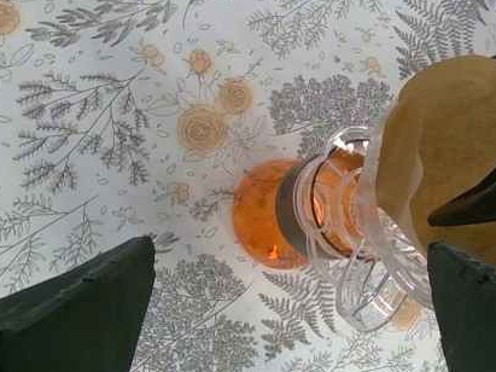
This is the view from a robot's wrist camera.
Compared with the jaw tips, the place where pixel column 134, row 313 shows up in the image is lower.
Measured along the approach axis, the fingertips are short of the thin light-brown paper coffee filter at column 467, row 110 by 8cm.
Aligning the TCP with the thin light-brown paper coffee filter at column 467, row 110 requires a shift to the right.
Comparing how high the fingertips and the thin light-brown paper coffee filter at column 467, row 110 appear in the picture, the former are lower.
